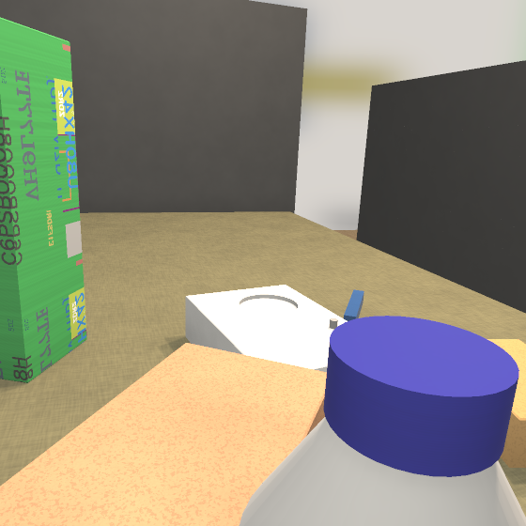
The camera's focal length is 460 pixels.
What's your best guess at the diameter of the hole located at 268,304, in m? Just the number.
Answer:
0.049
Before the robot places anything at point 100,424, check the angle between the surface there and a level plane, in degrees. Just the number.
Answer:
0
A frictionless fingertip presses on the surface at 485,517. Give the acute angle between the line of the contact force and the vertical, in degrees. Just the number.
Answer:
59
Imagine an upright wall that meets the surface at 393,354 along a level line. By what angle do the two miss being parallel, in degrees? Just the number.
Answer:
90
